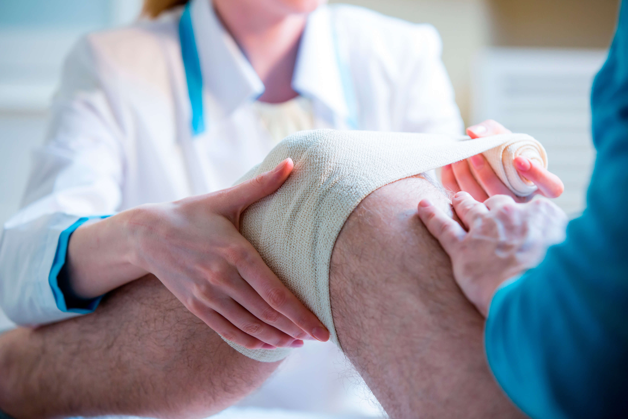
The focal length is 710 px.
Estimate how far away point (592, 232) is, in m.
0.407
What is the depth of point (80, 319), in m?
0.680
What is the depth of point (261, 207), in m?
0.582
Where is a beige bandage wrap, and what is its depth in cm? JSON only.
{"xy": [335, 197], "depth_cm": 52.9}
